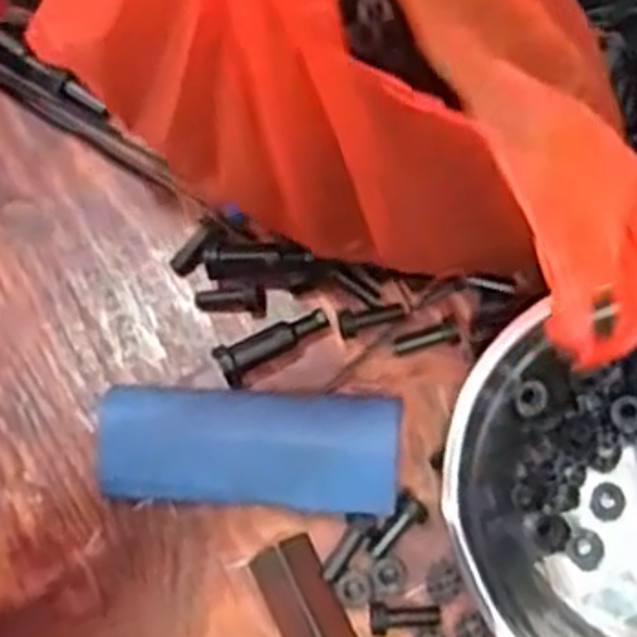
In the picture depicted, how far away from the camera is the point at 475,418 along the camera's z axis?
569 mm

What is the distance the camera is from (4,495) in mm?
630

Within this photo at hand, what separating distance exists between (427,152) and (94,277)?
0.257 meters

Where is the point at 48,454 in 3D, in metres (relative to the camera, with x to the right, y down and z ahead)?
(-0.150, 0.076, 0.633)

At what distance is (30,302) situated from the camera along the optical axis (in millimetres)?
654

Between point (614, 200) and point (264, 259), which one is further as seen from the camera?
point (264, 259)

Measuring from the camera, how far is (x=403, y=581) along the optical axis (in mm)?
592

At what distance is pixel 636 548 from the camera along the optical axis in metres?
0.568

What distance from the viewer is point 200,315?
65.7cm

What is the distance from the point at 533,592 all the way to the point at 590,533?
4.5cm

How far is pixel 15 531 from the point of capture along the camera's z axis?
622mm

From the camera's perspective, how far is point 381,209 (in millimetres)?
537

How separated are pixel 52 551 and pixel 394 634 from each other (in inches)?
7.55

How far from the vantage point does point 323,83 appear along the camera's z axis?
1.491ft

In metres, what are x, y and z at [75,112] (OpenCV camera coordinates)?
(-0.149, -0.129, 0.681)

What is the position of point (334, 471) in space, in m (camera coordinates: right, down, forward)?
(0.010, 0.083, 0.596)

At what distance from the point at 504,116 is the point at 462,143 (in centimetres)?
7.1

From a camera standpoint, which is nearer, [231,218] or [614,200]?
[614,200]

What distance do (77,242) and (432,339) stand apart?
22.7 cm

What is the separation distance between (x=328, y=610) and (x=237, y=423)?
112mm
